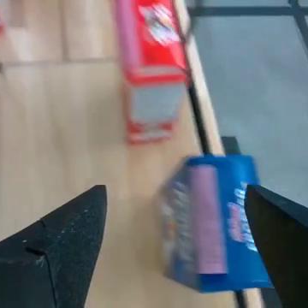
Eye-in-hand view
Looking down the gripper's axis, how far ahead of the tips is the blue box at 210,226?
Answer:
Around 0.024 metres to go.
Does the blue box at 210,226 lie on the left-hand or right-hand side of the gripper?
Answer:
Right, that's it.
